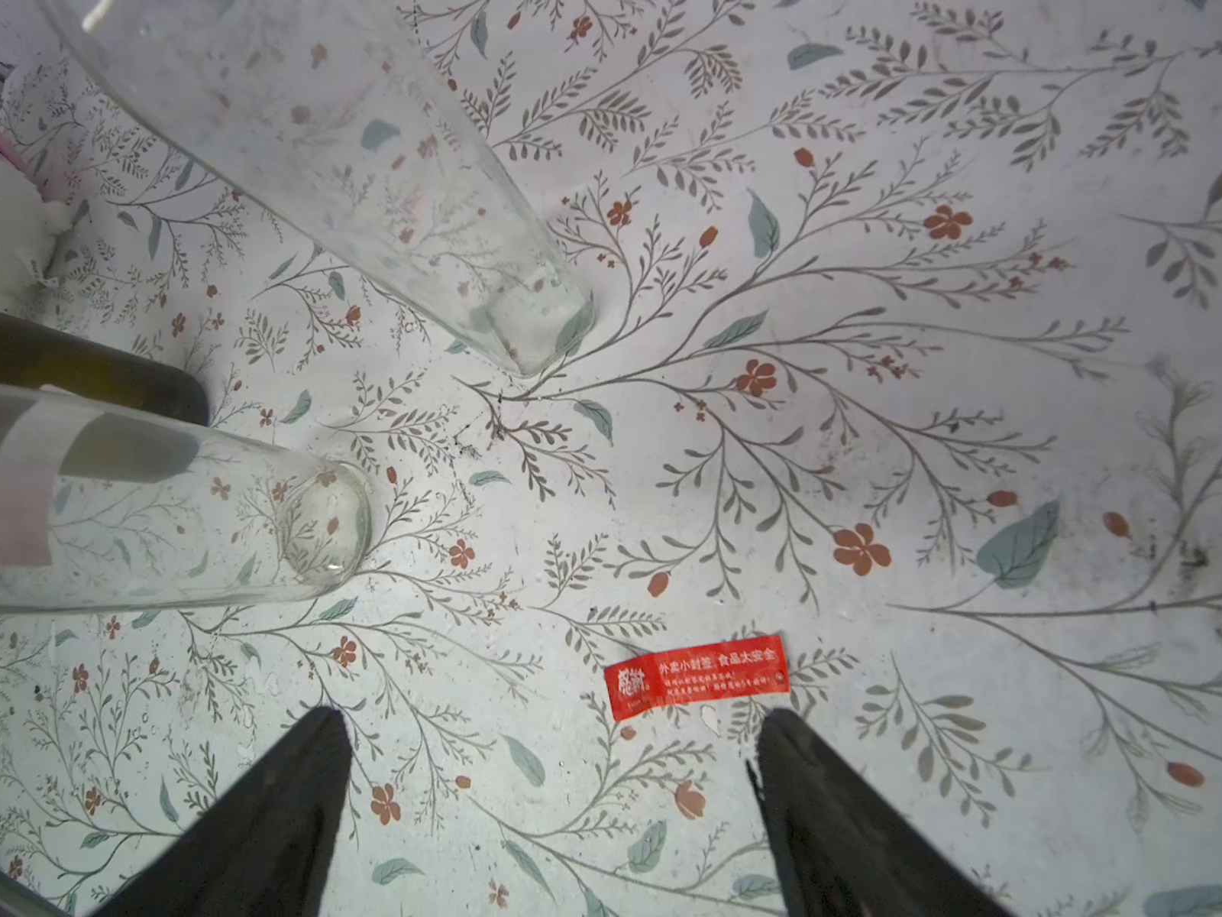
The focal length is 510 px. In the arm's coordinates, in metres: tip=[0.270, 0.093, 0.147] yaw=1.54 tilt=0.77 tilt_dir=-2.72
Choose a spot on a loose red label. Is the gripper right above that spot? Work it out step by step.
Loose red label: at (699, 674)
Going straight down, the gripper lands at: (680, 643)
Gap right in the picture ≈ 0.007 m
Gap up in the picture ≈ -0.011 m
Picture right, in the arm's axes = (cos(yaw), sin(yaw)) = (cos(1.54), sin(1.54)) = (0.031, 1.000)
Picture up, in the arm's axes = (-sin(yaw), cos(yaw)) = (-1.000, 0.031)
Move = gap right * picture right + gap up * picture up = 0.007 * (0.031, 1.000) + (-0.011) * (-1.000, 0.031) = (0.011, 0.007) m
Goal = tip + move = (0.270, 0.093) + (0.011, 0.007) = (0.281, 0.100) m
Length of the move = sqrt(0.011^2 + 0.007^2) = 0.013 m
Lined up (within 0.02 m)? 0.013 < 0.02, so yes
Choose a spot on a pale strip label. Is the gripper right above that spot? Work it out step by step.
Pale strip label: at (21, 491)
Going straight down, the gripper lands at: (680, 643)
Gap right in the picture ≈ -0.182 m
Gap up in the picture ≈ 0.049 m
Picture right, in the arm's axes = (cos(yaw), sin(yaw)) = (cos(1.54), sin(1.54)) = (0.031, 1.000)
Picture up, in the arm's axes = (-sin(yaw), cos(yaw)) = (-1.000, 0.031)
Move = gap right * picture right + gap up * picture up = -0.182 * (0.031, 1.000) + 0.049 * (-1.000, 0.031) = (-0.055, -0.180) m
Goal = tip + move = (0.270, 0.093) + (-0.055, -0.180) = (0.215, -0.087) m
Length of the move = sqrt((-0.055)^2 + (-0.180)^2) = 0.188 m
Lined up (within 0.02 m)? 0.188 >= 0.02, so no
